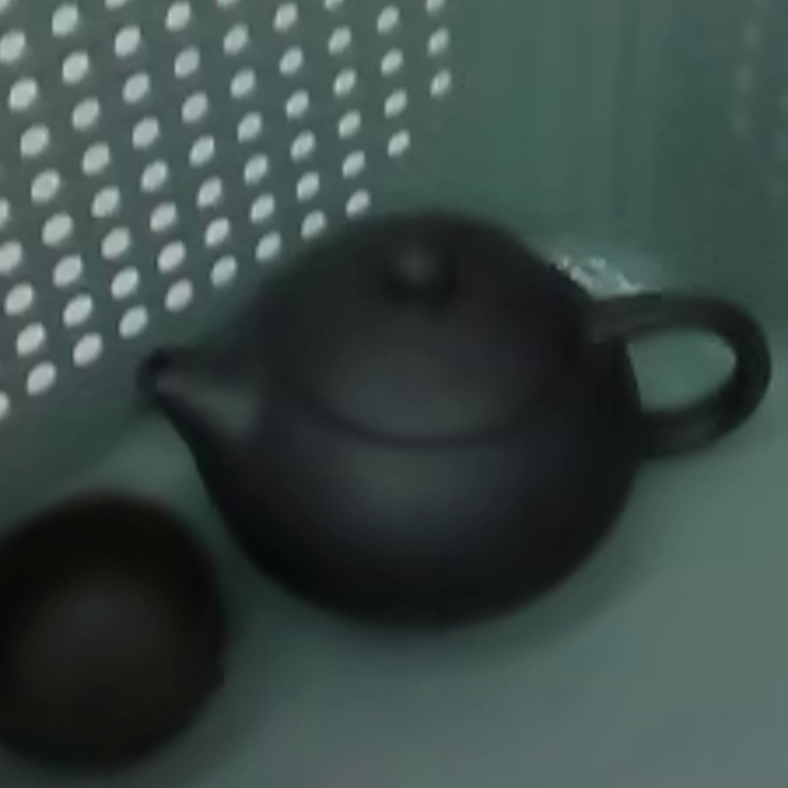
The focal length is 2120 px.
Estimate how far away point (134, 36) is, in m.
0.363
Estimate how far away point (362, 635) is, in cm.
39.1
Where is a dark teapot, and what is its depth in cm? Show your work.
Pixel: (418, 432)
Edges: (361, 229), (582, 557)
Size in the image = sqrt((582 - 361)**2 + (557 - 229)**2) = 396 px
Physical size ~ 7.4 cm
Depth = focal length * physical size / size in the image = 2120 * 7.4 / 396 = 39.6 cm
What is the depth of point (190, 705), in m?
0.368
